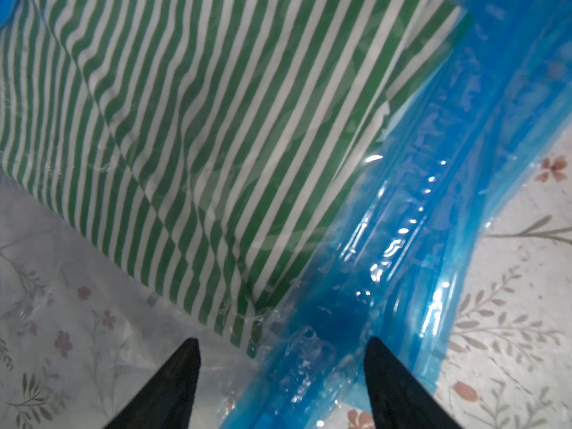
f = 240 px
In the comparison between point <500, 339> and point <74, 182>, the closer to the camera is point <500, 339>.
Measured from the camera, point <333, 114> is 3.9 inches away.
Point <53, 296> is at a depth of 6.6 inches.
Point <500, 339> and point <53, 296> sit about 10.3 inches from each other.
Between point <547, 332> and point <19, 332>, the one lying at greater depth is point <19, 332>.
